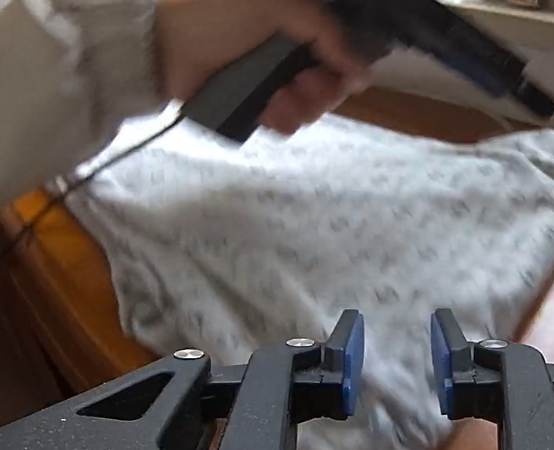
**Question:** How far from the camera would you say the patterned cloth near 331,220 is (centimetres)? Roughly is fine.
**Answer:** 29

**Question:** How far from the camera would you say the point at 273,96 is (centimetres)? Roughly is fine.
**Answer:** 29

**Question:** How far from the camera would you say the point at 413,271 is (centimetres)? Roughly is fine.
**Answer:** 25

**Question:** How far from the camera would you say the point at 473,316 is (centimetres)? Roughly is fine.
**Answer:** 22

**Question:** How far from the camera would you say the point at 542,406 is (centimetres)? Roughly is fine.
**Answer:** 7

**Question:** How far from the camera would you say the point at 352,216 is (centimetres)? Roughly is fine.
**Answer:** 29

